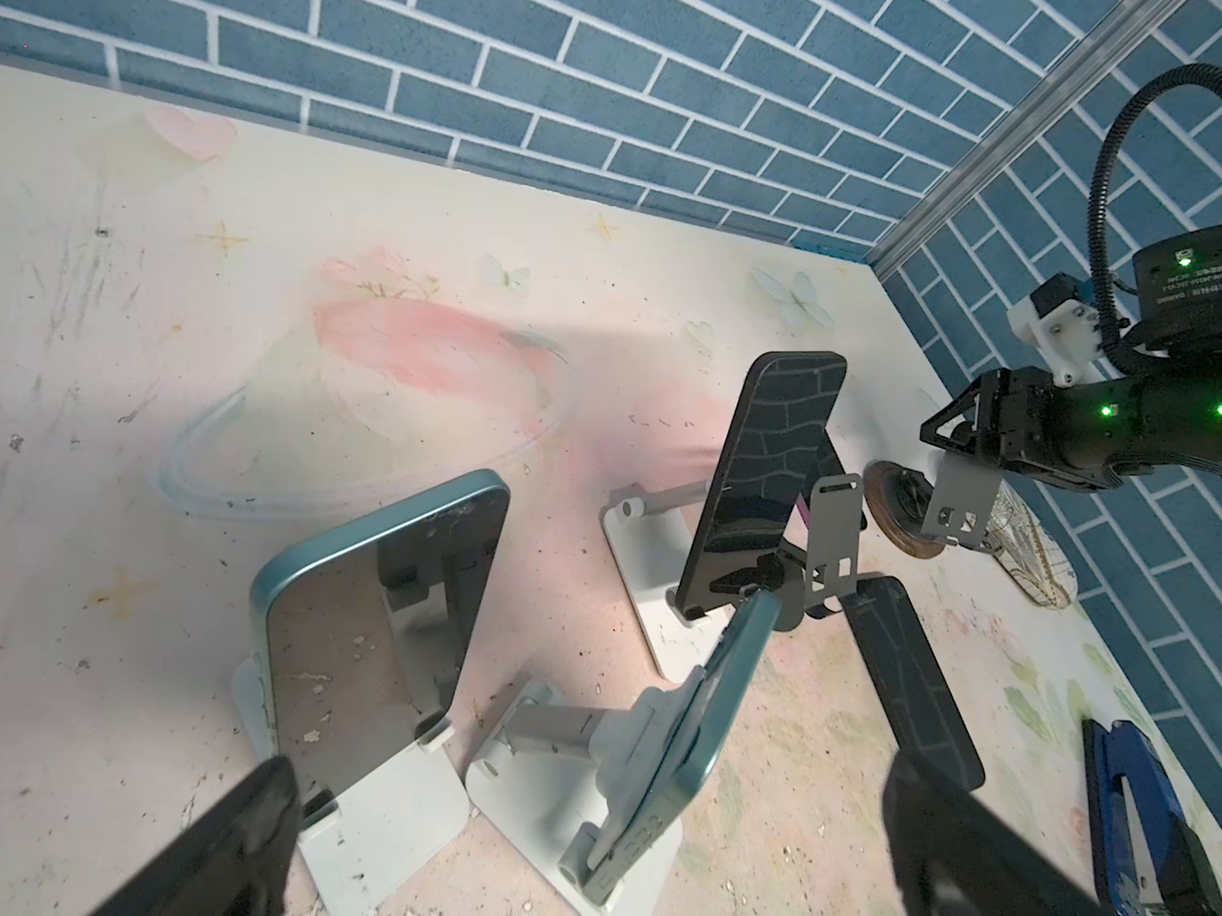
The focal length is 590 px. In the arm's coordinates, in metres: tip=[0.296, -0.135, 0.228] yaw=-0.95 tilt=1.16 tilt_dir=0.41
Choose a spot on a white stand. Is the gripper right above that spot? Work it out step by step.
White stand: at (401, 815)
Spot straight below the gripper: (349, 868)
Error right in the picture ≈ 0.018 m
Error up in the picture ≈ 0.019 m
Picture right, in the arm's axes = (cos(yaw), sin(yaw)) = (cos(-0.95), sin(-0.95)) = (0.582, -0.813)
Picture up, in the arm's axes = (-sin(yaw), cos(yaw)) = (0.813, 0.582)
Move = error right * picture right + error up * picture up = 0.018 * (0.582, -0.813) + 0.019 * (0.813, 0.582) = (0.026, -0.004) m
New position = tip + move = (0.296, -0.135) + (0.026, -0.004) = (0.322, -0.139) m
Length of the move = sqrt(0.026^2 + (-0.004)^2) = 0.026 m
Lined up (within 0.02 m)? 0.026 >= 0.02, so no
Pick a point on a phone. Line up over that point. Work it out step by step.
Phone: at (778, 443)
Spot straight below the gripper: (349, 868)
Error right in the picture ≈ 0.156 m
Error up in the picture ≈ 0.166 m
Picture right, in the arm's axes = (cos(yaw), sin(yaw)) = (cos(-0.95), sin(-0.95)) = (0.582, -0.813)
Picture up, in the arm's axes = (-sin(yaw), cos(yaw)) = (0.813, 0.582)
Move = error right * picture right + error up * picture up = 0.156 * (0.582, -0.813) + 0.166 * (0.813, 0.582) = (0.226, -0.030) m
New position = tip + move = (0.296, -0.135) + (0.226, -0.030) = (0.522, -0.165) m
Length of the move = sqrt(0.226^2 + (-0.030)^2) = 0.228 m
Already lined up (within 0.02 m)? 0.228 >= 0.02, so no
